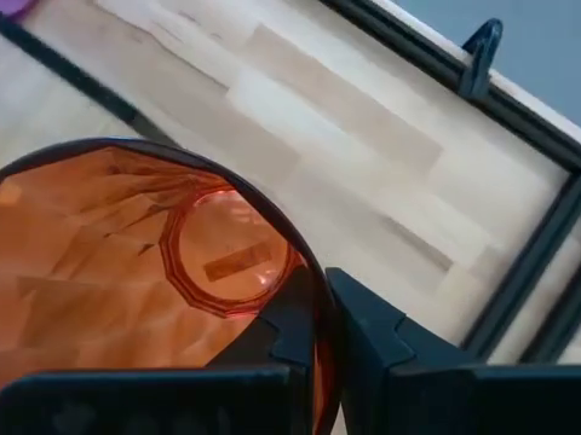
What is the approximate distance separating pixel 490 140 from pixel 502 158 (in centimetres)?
2.2

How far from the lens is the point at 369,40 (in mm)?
398

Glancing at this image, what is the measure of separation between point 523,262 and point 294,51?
0.306 metres

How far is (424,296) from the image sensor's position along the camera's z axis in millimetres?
384

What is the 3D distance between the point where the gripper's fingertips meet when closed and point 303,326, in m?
0.040

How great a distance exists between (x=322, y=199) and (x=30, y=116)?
0.300m

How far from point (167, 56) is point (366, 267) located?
28.9 cm

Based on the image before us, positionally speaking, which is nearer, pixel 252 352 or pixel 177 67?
pixel 252 352

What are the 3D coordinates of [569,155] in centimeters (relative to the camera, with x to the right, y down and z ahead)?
(27.3, -6.1, 38.0)

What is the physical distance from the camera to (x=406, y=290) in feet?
1.260

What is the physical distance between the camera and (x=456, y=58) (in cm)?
38.4

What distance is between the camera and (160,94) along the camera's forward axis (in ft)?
1.282

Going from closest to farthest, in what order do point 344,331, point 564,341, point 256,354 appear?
1. point 256,354
2. point 344,331
3. point 564,341

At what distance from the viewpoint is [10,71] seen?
1.273 ft

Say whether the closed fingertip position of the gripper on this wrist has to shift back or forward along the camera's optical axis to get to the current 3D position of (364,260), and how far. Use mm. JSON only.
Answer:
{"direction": "forward", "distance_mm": 276}

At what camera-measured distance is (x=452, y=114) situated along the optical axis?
0.396 meters

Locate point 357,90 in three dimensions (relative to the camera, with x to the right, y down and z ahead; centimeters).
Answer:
(6.8, -12.9, 39.5)

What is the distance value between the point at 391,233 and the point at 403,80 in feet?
0.513

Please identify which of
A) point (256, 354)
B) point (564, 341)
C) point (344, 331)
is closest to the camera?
point (256, 354)

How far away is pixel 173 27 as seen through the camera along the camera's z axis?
0.395 meters

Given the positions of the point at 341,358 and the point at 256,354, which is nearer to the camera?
the point at 256,354

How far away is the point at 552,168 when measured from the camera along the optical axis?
39.6cm

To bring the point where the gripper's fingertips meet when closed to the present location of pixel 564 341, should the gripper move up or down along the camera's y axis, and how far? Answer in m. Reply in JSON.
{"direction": "down", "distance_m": 0.099}

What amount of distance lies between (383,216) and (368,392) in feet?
1.077

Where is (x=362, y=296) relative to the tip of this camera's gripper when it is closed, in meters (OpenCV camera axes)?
(0.004, -0.002, -0.024)

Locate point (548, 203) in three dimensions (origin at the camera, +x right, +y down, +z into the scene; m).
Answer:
(0.262, -0.014, 0.394)
